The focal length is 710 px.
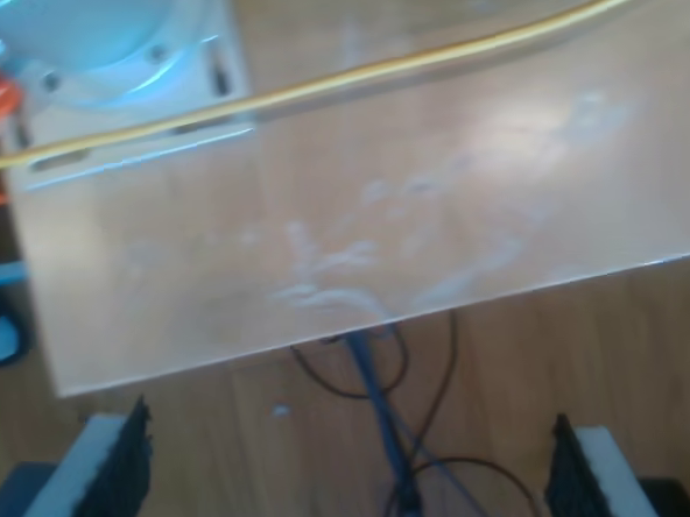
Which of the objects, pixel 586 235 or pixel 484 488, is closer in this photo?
pixel 586 235

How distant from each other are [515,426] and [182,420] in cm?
53.0

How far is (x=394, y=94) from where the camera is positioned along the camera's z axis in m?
0.36

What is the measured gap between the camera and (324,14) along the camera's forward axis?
358 mm

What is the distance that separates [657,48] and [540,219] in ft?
0.33

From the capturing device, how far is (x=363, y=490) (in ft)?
3.75

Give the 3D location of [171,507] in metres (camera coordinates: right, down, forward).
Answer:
(-0.282, 0.406, 1.172)

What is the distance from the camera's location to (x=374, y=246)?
0.37 meters

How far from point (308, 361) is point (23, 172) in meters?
0.79

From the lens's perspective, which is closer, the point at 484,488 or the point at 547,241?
the point at 547,241

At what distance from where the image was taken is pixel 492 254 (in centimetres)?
36.3

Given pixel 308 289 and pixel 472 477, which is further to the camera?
pixel 472 477

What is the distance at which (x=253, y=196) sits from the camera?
1.202 ft

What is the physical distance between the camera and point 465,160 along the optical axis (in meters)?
0.36

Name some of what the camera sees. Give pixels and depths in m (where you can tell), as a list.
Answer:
- cable (381, 69)
- pale wooden tabletop (439, 210): 0.363 m

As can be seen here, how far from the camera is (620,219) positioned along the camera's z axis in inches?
14.06

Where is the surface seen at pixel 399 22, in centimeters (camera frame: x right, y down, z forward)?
(2.7, -11.9, 35.7)
